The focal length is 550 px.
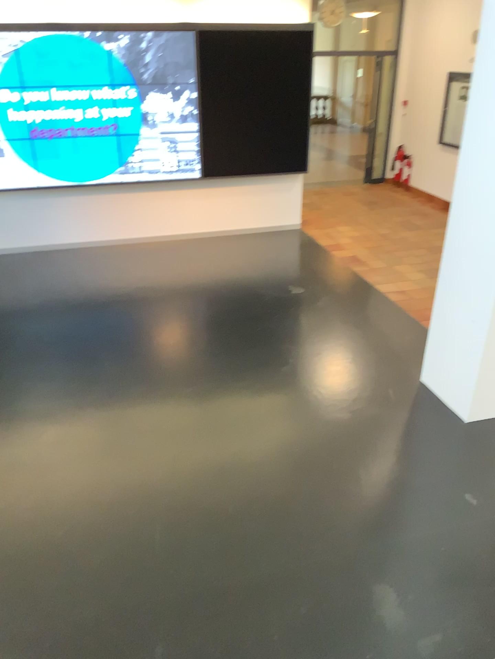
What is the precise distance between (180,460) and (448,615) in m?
1.80

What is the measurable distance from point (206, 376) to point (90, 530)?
1.75 m

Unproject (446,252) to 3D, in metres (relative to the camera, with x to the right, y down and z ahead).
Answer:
(1.46, -0.51, 4.02)

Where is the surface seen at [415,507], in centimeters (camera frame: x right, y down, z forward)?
(101, 111, 328)

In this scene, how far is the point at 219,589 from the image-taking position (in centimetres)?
278

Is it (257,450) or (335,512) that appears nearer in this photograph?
(335,512)

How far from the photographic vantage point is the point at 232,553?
117 inches

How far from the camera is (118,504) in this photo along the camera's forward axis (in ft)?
10.8

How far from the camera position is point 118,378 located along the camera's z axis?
456cm

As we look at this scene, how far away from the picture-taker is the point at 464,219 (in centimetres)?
383

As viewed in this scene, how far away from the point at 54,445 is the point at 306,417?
181 centimetres

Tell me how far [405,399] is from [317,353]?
0.93 metres

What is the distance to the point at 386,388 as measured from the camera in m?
4.40

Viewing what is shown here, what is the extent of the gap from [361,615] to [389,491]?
0.89m

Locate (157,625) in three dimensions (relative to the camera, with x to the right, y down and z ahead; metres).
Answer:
(-0.42, 1.44, 2.60)

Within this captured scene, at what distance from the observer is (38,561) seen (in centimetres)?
292

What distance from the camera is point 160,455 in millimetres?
3695

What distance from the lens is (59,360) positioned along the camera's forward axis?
15.7 feet

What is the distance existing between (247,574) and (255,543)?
7.9 inches

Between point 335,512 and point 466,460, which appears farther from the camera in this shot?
point 466,460
